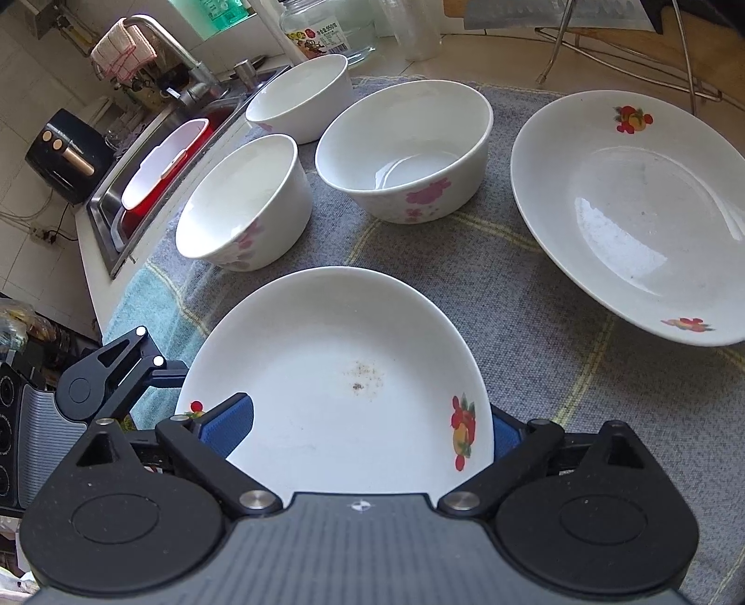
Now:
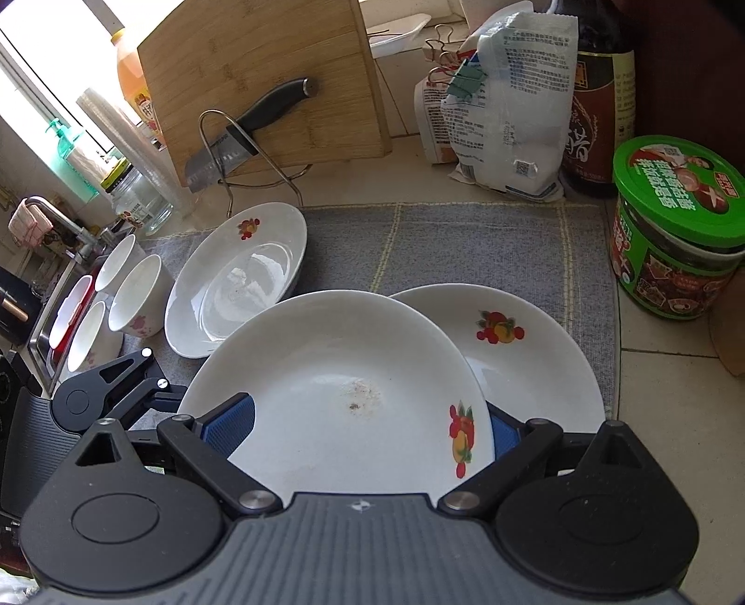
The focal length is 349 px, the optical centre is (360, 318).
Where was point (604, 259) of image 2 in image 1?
out of view
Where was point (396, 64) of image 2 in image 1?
out of view
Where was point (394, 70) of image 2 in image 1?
out of view
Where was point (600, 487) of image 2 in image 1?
on the gripper
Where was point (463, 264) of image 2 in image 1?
out of view
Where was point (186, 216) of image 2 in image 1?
[414, 61]
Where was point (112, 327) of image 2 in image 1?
[337, 184]
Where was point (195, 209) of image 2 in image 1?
[431, 58]
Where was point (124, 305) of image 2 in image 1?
[344, 150]
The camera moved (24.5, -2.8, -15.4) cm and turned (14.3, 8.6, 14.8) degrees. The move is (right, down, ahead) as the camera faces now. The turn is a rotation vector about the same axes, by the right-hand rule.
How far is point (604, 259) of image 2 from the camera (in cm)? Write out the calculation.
Match in image 1: out of view, so can't triangulate
Depth by eye ≈ 19.8 cm
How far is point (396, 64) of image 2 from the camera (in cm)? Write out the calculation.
Match in image 1: out of view, so can't triangulate
Depth by eye ≈ 28.9 cm
